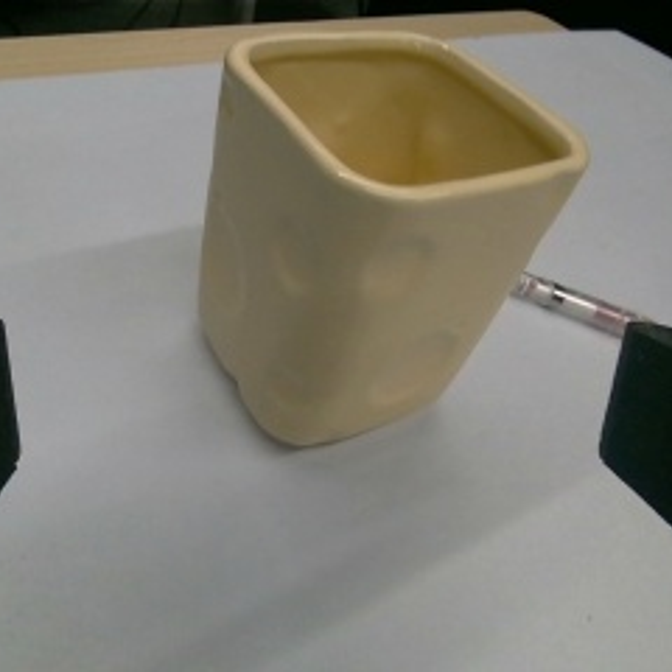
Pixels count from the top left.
1. Width across the cup, please.
9.9 cm
2. Next: the cup or the pen, which is closer to the camera?
the cup
3. Estimate how far the cup at (376, 239) lies from the pen at (578, 301) in the physical scene.
18.4 cm
